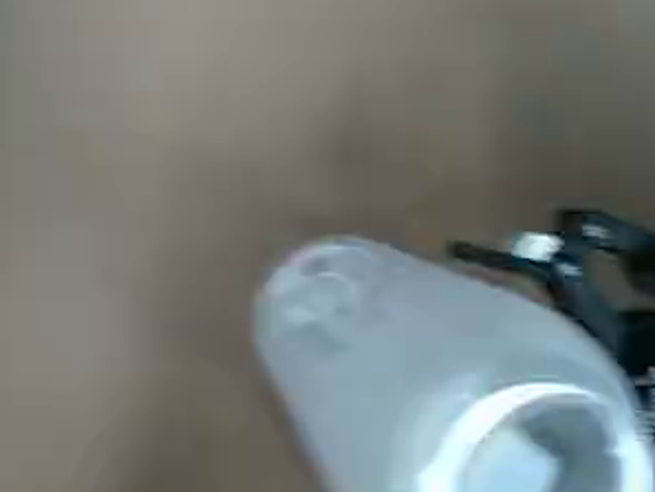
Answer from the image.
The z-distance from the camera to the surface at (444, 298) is 12.1 inches.
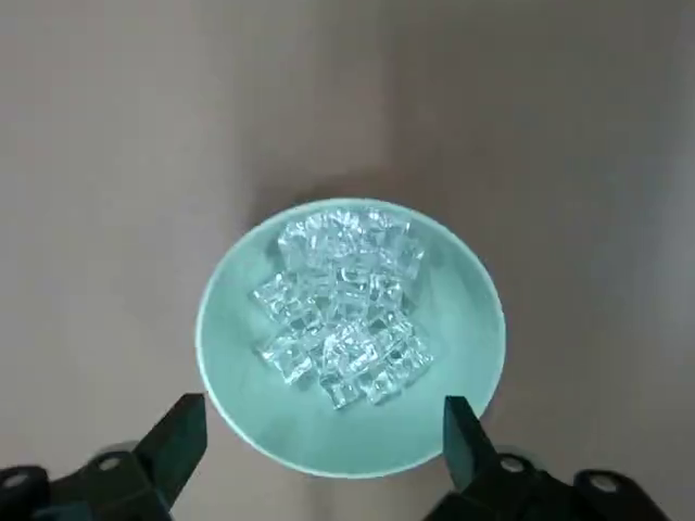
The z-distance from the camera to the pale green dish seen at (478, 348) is 7.7 inches.
